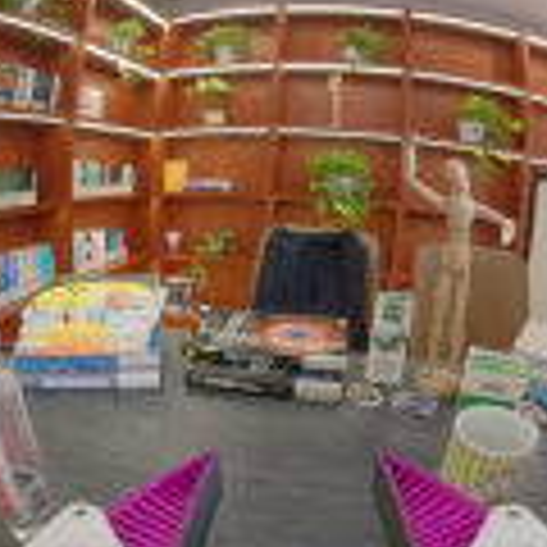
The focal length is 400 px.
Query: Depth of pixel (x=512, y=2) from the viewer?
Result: It's about 164.4 cm away.
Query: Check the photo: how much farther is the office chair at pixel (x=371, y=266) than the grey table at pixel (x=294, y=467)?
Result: Close to 75.1 cm.
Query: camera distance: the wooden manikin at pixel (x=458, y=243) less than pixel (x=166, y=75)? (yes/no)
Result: Yes
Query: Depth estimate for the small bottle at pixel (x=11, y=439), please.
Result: Approximately 20.3 cm.
